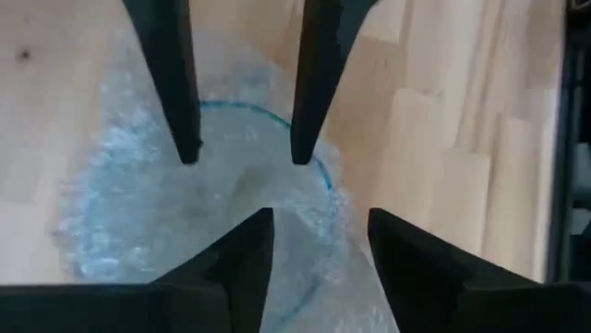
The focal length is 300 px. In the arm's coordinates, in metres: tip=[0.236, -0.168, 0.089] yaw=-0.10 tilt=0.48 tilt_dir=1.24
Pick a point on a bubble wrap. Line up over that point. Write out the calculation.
Bubble wrap: pixel (150, 207)
Spot straight below the gripper: (295, 212)
Offset right in the picture ≈ -0.101 m
Offset up in the picture ≈ 0.005 m
Picture right, in the arm's axes = (cos(yaw), sin(yaw)) = (cos(-0.10), sin(-0.10)) = (0.995, -0.100)
Picture up, in the arm's axes = (-sin(yaw), cos(yaw)) = (0.100, 0.995)
Move = offset right · picture right + offset up · picture up = -0.101 · (0.995, -0.100) + 0.005 · (0.100, 0.995) = (-0.100, 0.015) m
New position = tip + move = (0.236, -0.168) + (-0.100, 0.015) = (0.136, -0.153) m
Length of the move = √((-0.100)² + 0.015²) = 0.101 m
Lined up before moving (within 0.02 m)? 0.101 ≥ 0.02, so no
